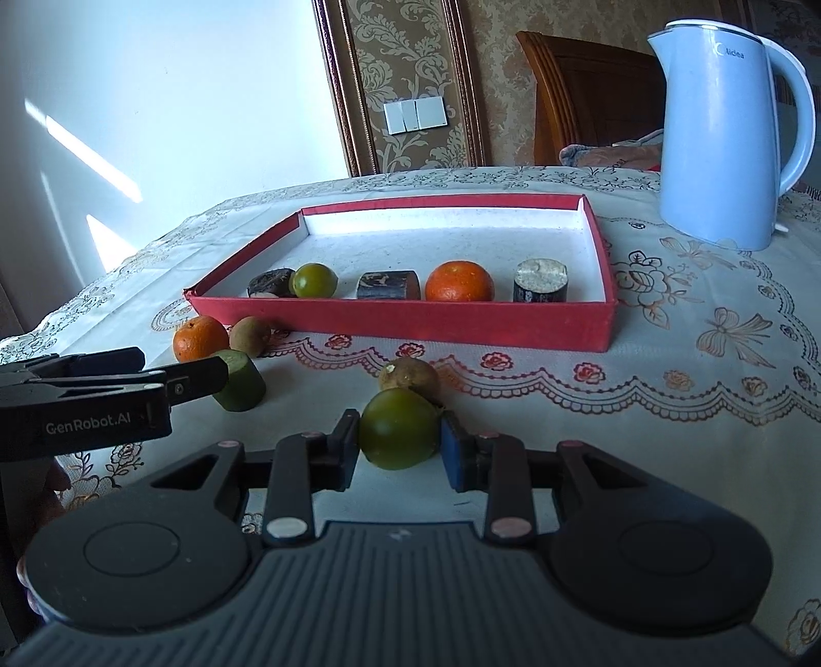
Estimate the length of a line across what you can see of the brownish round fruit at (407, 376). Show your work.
Actual span ≈ 3.0 cm
Edge pixels: (382, 370), (440, 384)
Span in pixels = √((440 - 382)² + (384 - 370)²) = 60 px
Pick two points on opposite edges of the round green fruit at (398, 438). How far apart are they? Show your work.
Actual span ≈ 3.0 cm
Edge pixels: (398, 388), (398, 469)
Span in pixels = 469 - 388 = 81 px
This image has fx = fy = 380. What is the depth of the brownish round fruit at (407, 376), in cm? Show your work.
Depth = focal length · actual span / span in pixels = 380 · 3.0 / 60 = 19.0 cm
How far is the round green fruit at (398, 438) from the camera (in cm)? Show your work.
Depth = focal length · actual span / span in pixels = 380 · 3.0 / 81 = 14.1 cm
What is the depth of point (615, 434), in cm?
15.0
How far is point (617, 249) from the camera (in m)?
0.29
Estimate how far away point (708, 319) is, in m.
0.19
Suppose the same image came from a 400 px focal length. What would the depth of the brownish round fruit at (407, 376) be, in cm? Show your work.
Depth = focal length · actual span / span in pixels = 400 · 3.0 / 60 = 20.0 cm
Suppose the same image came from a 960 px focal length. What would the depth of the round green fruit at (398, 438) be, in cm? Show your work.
Depth = focal length · actual span / span in pixels = 960 · 3.0 / 81 = 35.6 cm
